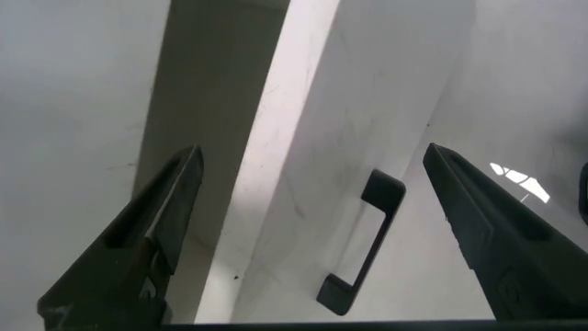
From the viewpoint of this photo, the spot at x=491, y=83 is 52.1 centimeters away.
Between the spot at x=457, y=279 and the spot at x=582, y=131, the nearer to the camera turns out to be the spot at x=582, y=131.
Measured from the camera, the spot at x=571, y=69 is 46.3 centimeters away.
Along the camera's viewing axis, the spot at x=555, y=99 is 47.4 centimeters out.
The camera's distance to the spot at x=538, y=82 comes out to 48.5 centimeters.
